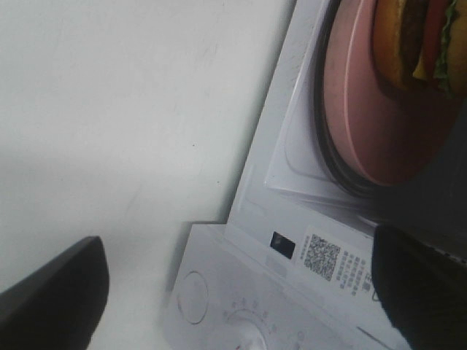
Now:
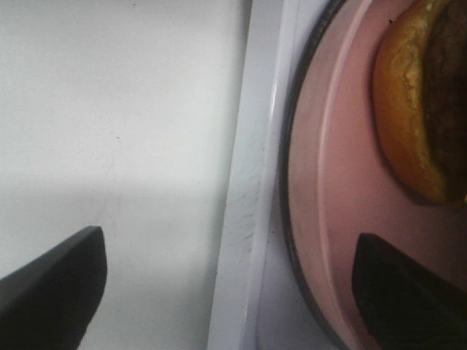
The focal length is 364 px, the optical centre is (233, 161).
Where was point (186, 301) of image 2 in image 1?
[232, 113]
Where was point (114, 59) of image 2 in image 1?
out of view
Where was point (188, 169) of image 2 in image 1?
[254, 32]
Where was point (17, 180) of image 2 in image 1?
out of view
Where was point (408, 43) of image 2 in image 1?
out of view
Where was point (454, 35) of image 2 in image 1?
out of view
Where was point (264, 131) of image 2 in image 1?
[315, 14]
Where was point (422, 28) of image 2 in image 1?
out of view
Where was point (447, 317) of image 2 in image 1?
on the gripper
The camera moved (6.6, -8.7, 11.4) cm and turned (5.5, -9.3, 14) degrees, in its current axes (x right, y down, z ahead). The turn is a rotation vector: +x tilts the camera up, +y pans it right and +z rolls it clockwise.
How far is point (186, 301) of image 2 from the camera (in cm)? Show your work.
Match in image 1: (232, 113)
Lens distortion: small
With the camera's turn undone = (232, 113) rotated by (-5.5, 9.3, -14) degrees = (283, 142)
Disparity in y = 142 - 301 = -159 px
Pixels from centre = 142 - 161 = -19 px
Depth = (focal length × move down - pixels from centre × move ahead) / disparity = (364 × (-8.7) - (-19) × 11.4) / (-159) = (-3166.8 - (-216.6)) / (-159) = -2950.2 / (-159) = 18.6 cm
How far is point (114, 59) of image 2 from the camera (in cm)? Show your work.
Match in image 1: out of view, so can't triangulate
Estimated depth ≈ 17.0 cm
